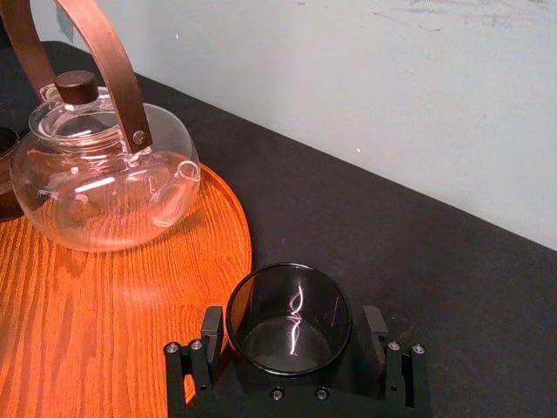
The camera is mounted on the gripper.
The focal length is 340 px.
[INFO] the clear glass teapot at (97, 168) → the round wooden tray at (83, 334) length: 11.3cm
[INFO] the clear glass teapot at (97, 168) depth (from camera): 23.6cm
